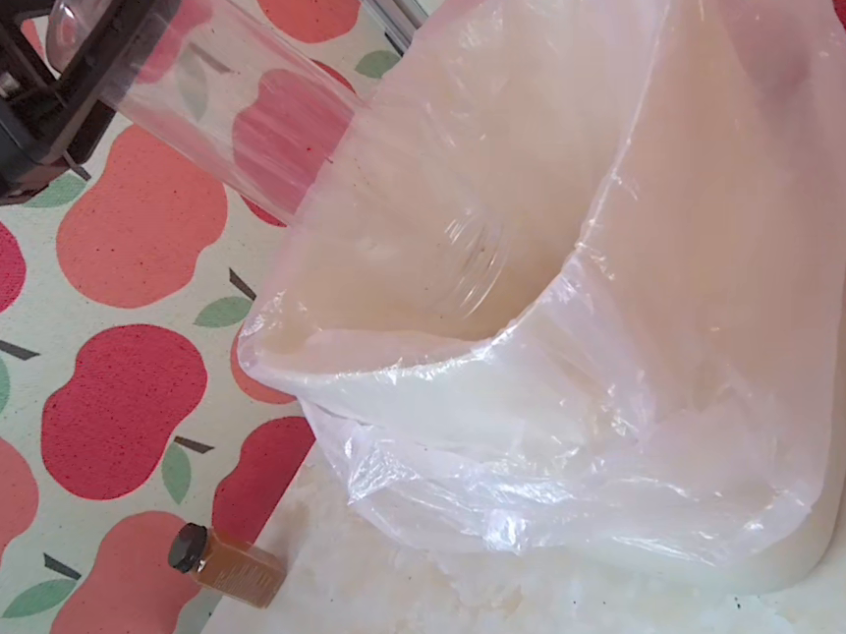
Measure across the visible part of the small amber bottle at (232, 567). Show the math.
Real size ≈ 11.5 cm
Edge pixels: (172, 544), (280, 586)
Apparent size = √((280 − 172)² + (586 − 544)²) = 116 px
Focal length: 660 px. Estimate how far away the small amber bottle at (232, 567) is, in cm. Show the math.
Depth = focal length × real size / apparent size = 660 × 11.5 / 116 = 65.4 cm
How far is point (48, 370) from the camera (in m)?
0.666
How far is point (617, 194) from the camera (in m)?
0.192
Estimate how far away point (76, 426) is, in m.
0.690
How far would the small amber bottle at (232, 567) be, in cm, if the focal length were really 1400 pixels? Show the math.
Depth = focal length × real size / apparent size = 1400 × 11.5 / 116 = 138.8 cm
